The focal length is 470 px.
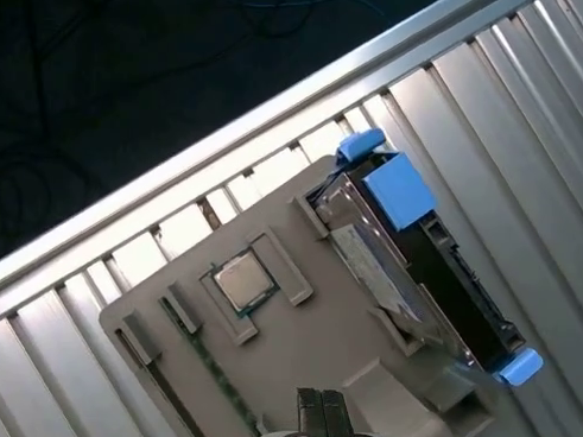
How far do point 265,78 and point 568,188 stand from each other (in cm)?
92.4

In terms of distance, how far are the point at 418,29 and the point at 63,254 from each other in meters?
0.312

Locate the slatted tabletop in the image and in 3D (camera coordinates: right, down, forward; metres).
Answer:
(576, 115), at (0.218, -0.079, 0.358)

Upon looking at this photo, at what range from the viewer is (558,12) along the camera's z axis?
14.33 inches

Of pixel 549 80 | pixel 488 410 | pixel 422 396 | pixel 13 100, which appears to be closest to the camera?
pixel 488 410

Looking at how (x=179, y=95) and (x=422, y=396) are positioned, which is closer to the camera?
(x=422, y=396)

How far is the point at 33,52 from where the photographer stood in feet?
3.731

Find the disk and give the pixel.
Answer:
(423, 277)

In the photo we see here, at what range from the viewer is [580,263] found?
1.147 ft

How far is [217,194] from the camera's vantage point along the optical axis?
345 millimetres

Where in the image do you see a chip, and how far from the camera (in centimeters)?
[242, 282], 32.3 centimeters

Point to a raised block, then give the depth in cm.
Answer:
(409, 396), 24.2 cm

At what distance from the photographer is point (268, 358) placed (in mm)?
329

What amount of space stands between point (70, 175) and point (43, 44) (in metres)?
0.329

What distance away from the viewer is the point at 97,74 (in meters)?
1.152

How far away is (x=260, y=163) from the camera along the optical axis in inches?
13.70

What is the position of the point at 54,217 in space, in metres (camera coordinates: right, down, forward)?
(-0.575, -0.001, 1.130)

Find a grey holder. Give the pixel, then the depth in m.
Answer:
(310, 347), 0.331 m

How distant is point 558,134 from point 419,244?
0.236 metres

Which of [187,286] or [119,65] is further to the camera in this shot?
[119,65]

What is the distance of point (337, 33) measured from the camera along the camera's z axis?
1.192 meters

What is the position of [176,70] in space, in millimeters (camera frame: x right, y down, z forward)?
(-284, -364, 1164)
